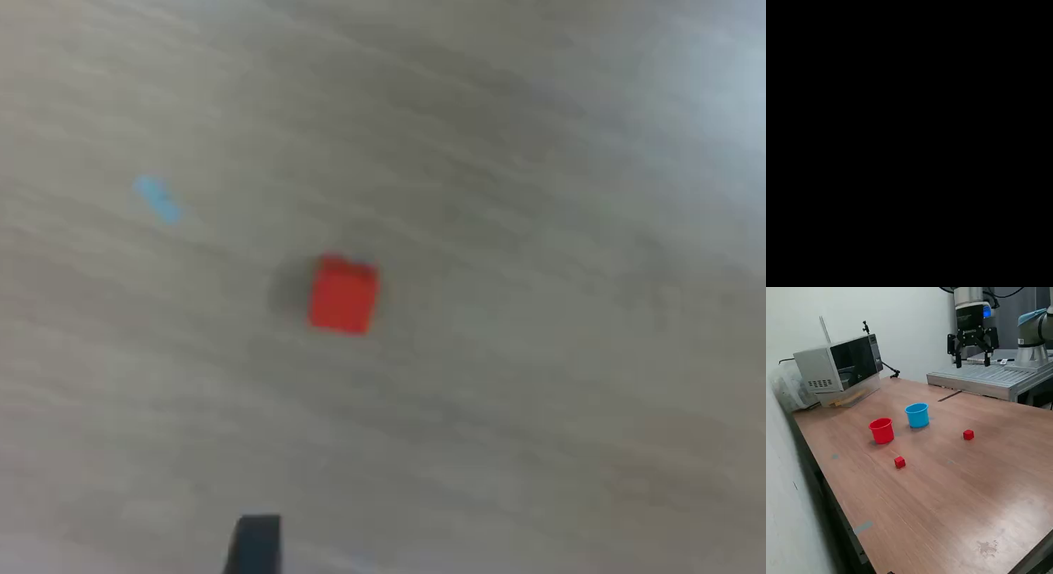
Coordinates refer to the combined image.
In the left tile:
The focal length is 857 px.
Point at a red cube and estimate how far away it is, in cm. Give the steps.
Location: (342, 293)
Edges: (335, 331), (351, 261)
Size in pixels = √((351 − 335)² + (331 − 261)²) = 72 px
Real size ≈ 3.2 cm
Distance from the camera = focal length × real size / size in pixels = 857 × 3.2 / 72 = 38.1 cm
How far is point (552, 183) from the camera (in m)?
0.379
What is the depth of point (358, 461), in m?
0.407
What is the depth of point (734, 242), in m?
0.387
